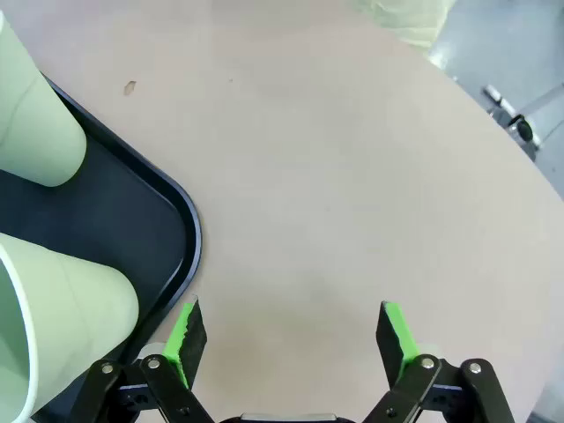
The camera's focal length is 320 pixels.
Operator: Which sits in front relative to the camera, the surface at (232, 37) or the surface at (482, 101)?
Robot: The nearer one is the surface at (232, 37).
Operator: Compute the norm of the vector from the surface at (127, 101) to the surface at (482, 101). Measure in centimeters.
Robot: About 185.9 centimeters apart.
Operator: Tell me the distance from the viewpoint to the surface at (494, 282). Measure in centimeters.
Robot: Roughly 27.7 centimeters from the viewpoint.
